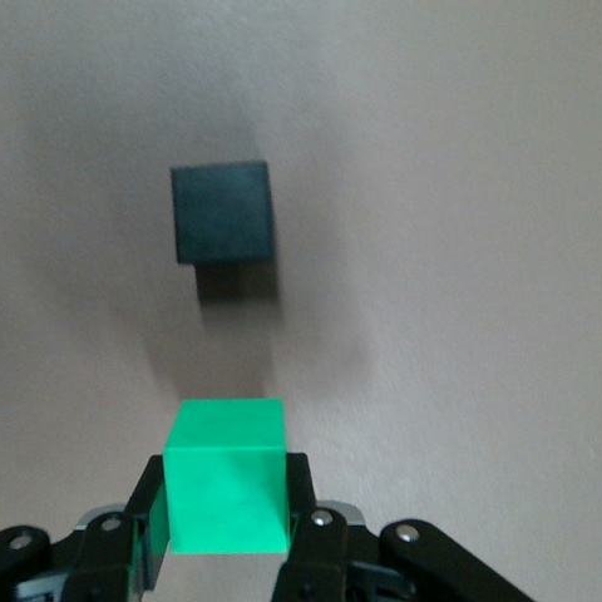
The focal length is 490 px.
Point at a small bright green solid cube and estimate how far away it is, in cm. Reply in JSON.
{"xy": [225, 452], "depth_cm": 13.2}
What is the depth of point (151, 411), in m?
0.212
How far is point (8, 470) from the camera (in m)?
0.217
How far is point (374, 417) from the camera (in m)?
0.207
